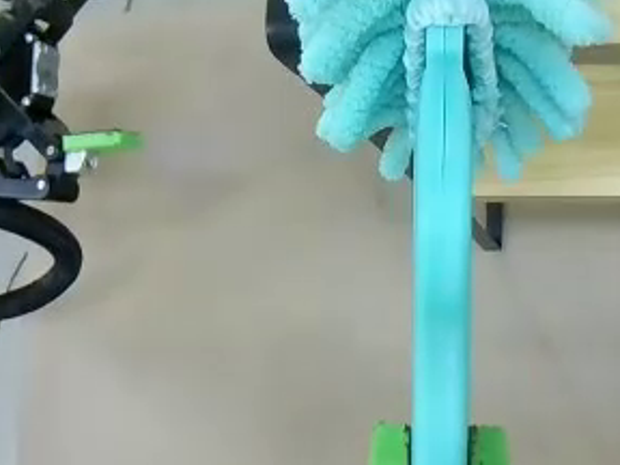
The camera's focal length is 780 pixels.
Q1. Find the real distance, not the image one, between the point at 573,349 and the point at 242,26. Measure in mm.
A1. 367 mm

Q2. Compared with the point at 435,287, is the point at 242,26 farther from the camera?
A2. Yes

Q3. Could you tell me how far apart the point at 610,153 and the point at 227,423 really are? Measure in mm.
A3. 374 mm

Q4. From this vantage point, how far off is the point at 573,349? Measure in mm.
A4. 485 mm

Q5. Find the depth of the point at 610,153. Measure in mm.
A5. 338 mm

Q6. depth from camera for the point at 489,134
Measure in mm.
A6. 140 mm

